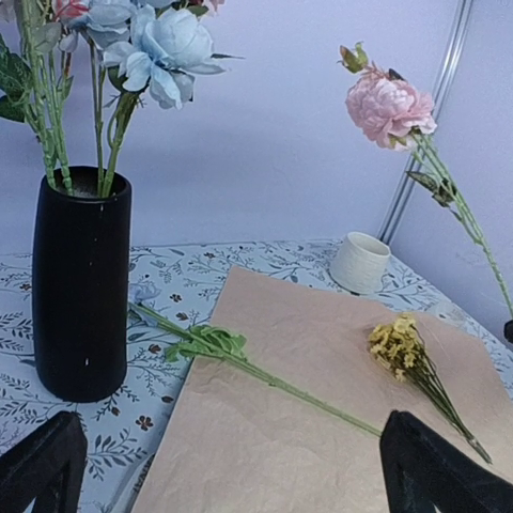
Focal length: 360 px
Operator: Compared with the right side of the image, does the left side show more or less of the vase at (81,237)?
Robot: more
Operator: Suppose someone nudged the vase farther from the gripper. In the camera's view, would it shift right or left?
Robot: left
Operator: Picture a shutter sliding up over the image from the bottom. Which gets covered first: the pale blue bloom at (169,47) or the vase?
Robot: the vase
